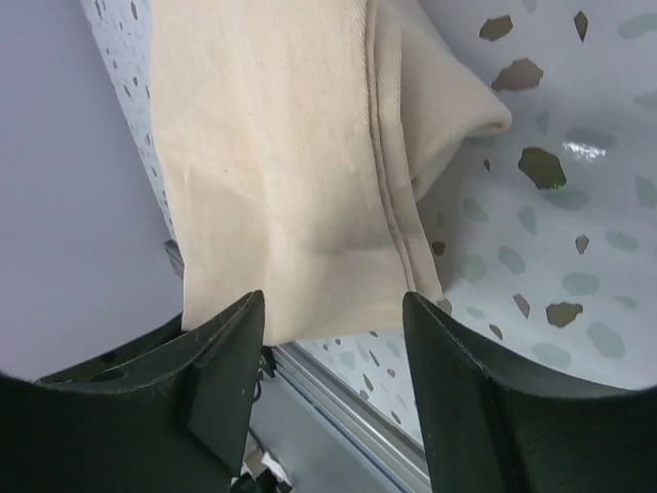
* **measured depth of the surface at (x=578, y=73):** 14.1 centimeters
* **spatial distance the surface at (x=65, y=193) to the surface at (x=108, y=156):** 9.2 centimeters
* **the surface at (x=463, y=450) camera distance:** 8.0 centimeters
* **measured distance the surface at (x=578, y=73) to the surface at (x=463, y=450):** 13.4 centimeters
